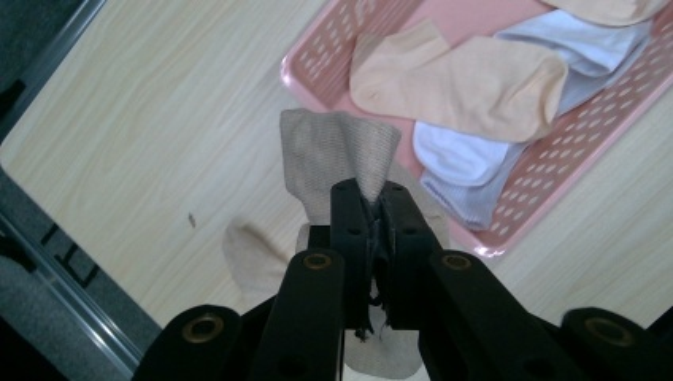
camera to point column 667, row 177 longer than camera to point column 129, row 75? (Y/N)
N

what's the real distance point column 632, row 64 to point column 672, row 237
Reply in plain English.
Looks like 158 mm.

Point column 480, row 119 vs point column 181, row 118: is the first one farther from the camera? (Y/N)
N

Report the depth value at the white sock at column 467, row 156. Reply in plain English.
Approximately 307 mm.

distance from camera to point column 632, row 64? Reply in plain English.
Somewhere near 274 mm.

